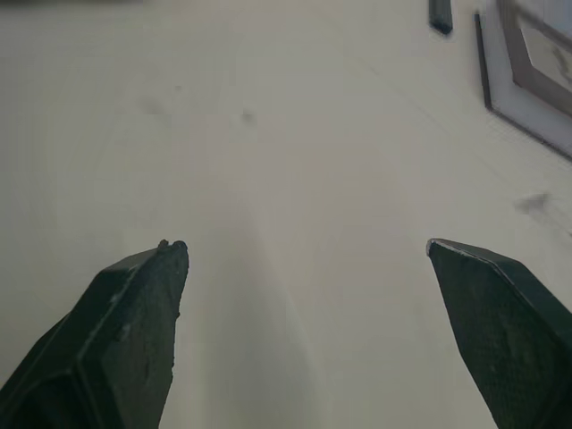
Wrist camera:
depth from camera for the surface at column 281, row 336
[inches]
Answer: around 5.5 in
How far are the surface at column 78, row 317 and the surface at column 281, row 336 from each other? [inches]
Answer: around 3.5 in
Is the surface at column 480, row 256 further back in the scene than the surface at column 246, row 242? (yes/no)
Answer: no
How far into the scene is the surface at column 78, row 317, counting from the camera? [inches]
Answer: around 2.4 in
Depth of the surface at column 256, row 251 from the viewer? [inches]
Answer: around 6.0 in
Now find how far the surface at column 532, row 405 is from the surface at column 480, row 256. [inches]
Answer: around 1.1 in
